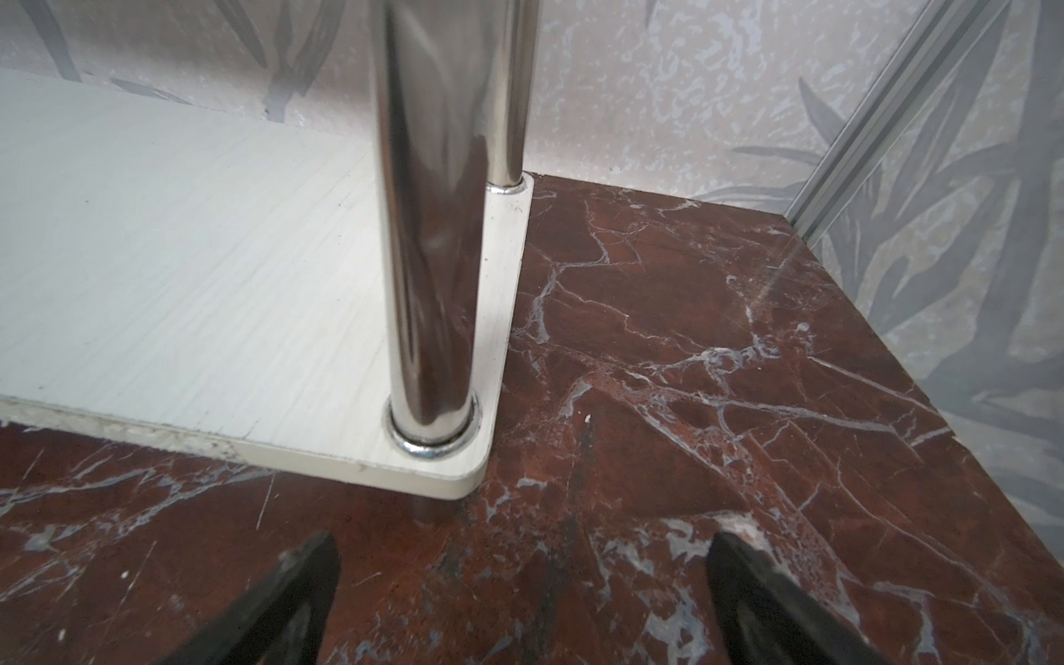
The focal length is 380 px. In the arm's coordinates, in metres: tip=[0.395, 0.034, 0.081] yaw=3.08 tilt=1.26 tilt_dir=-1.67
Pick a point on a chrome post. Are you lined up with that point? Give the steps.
Chrome post: at (434, 317)
Where the gripper would land, going straight down: (489, 617)
Offset right in the image ~ -0.023 m
Offset up in the image ~ 0.030 m
Image right, in the arm's axes = (cos(yaw), sin(yaw)) = (cos(3.08), sin(3.08)) = (-0.998, 0.062)
Image up, in the arm's axes = (-sin(yaw), cos(yaw)) = (-0.062, -0.998)
Move = offset right * image right + offset up * image up = -0.023 * (-0.998, 0.062) + 0.030 * (-0.062, -0.998) = (0.021, -0.031) m
Target = tip + move = (0.395, 0.034) + (0.021, -0.031) = (0.416, 0.003) m
Distance to move = sqrt(0.021**2 + (-0.031)**2) = 0.037 m
Lined up (within 0.02 m)? 0.037 >= 0.02, so no
